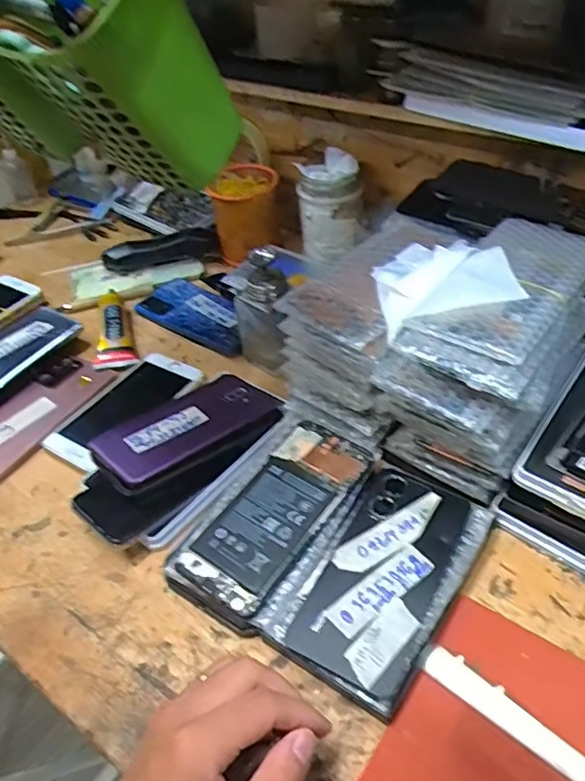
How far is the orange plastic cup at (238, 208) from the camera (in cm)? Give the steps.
Edge pixels: (237, 162), (236, 265)
True size across the view ≈ 13.1 cm
Apparent size = √((237 - 236)² + (265 - 162)²) = 103 px
Focal length ≈ 610 px
Depth = focal length × true size / apparent size = 610 × 13.1 / 103 = 77.6 cm
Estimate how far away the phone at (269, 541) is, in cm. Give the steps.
Edge pixels: (333, 431), (205, 612)
True size across the view ≈ 16.7 cm
Apparent size = √((333 - 205)² + (612 - 431)²) = 222 px
Depth = focal length × true size / apparent size = 610 × 16.7 / 222 = 45.9 cm
